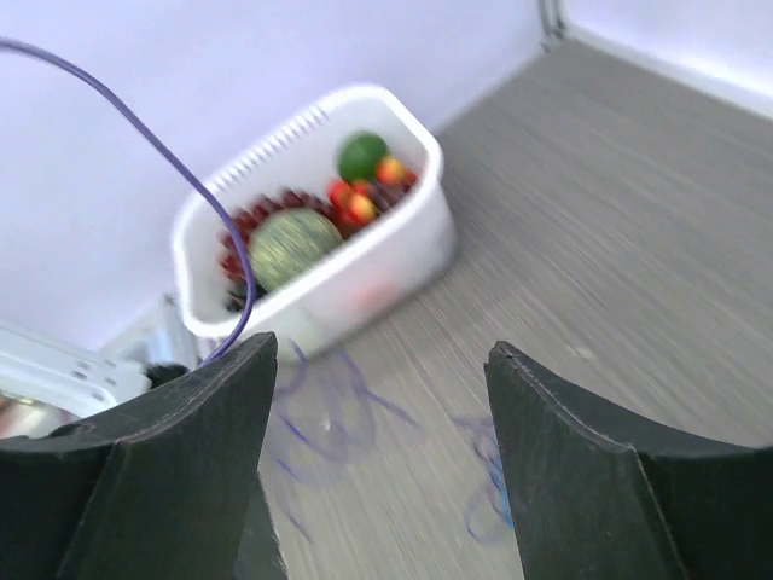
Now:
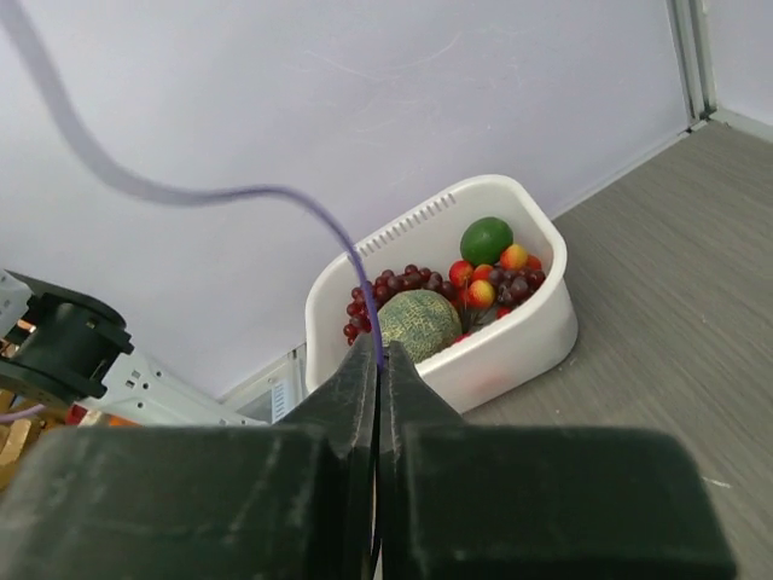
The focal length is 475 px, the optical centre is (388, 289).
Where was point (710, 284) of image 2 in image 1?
[570, 183]
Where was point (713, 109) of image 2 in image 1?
[564, 25]
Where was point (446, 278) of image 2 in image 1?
[325, 201]
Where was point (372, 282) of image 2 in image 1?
[245, 209]
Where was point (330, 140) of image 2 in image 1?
[180, 47]
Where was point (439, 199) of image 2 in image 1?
[311, 117]
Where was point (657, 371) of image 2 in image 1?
[529, 265]
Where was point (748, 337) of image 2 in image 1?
[602, 226]
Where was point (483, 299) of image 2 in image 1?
[363, 213]
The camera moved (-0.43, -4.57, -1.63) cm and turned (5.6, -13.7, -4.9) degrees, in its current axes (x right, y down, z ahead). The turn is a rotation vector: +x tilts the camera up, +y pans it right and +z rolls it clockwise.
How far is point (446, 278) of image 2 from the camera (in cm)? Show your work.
Same point in image 1: (325, 201)
Lens distortion: small
Without the rotation = (325, 201) rotated by (-5.6, 13.7, 4.9) degrees = (445, 248)
Disparity in y = 248 - 278 = -30 px
Pixels from centre = 248 - 289 = -41 px
Depth = (focal length * move down - pixels from centre * move ahead) / disparity = (475 * (-4.57) - (-41) * (-1.63)) / (-30) = (-2170.75 - 66.83) / (-30) = -2237.58 / (-30) = 74.6 cm
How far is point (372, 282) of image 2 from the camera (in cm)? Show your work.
Same point in image 1: (245, 209)
Lens distortion: small
Without the rotation = (245, 209) rotated by (-5.6, 13.7, 4.9) degrees = (369, 252)
Disparity in y = 252 - 282 = -30 px
Pixels from centre = 252 - 289 = -37 px
Depth = (focal length * move down - pixels from centre * move ahead) / disparity = (475 * (-4.57) - (-37) * (-1.63)) / (-30) = (-2170.75 - 60.31) / (-30) = -2231.06 / (-30) = 74.4 cm
